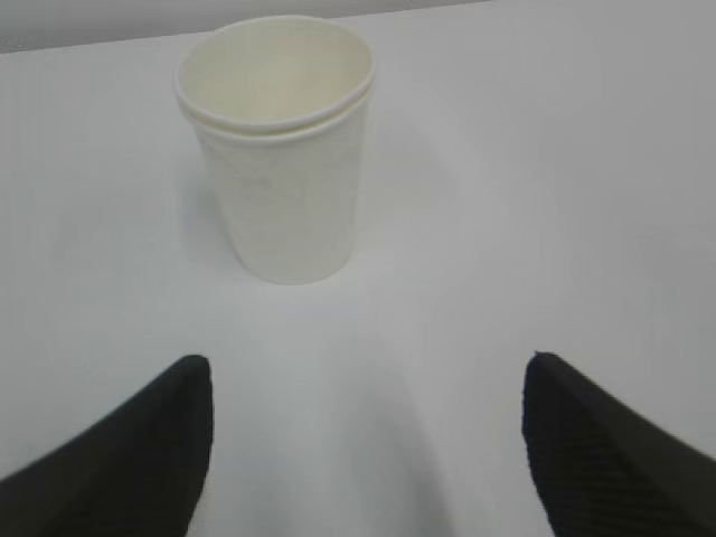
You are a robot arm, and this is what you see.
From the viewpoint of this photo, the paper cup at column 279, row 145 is 17.0 cm away.
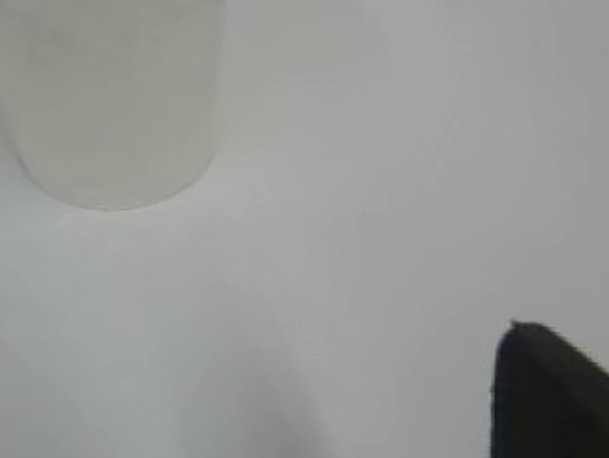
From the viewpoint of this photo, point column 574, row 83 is 26.8 cm away.
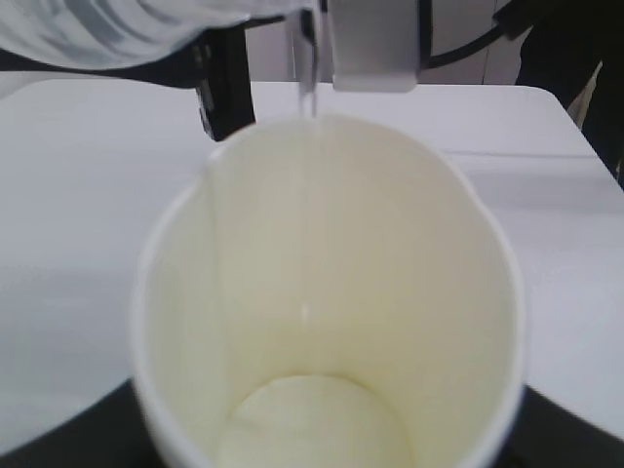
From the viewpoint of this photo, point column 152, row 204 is 34.0 cm away.
